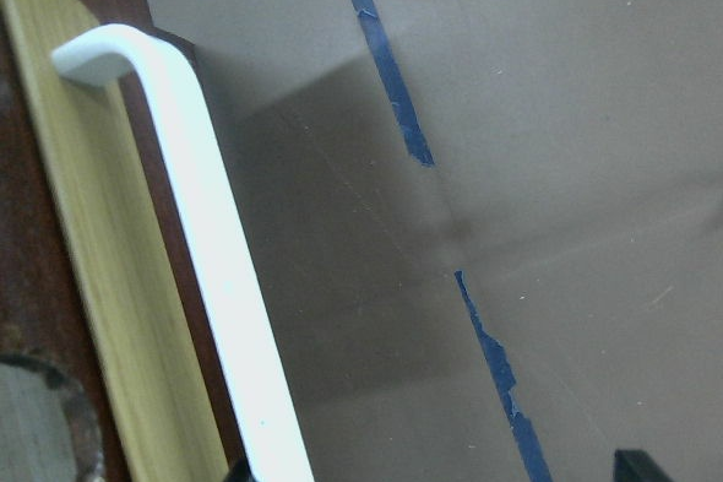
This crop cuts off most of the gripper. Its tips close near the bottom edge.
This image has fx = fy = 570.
Prompt: how do i move the hand so it points straight at the white bar handle @ column 113, row 49, left/right and up/down
Answer in centimeters. Round it.
Response: 9 centimeters left / 12 centimeters up.

Prompt: Estimate the camera's range to the white bar handle @ column 113, row 49. Answer in centimeters. Round it.
Response: 15 centimeters.

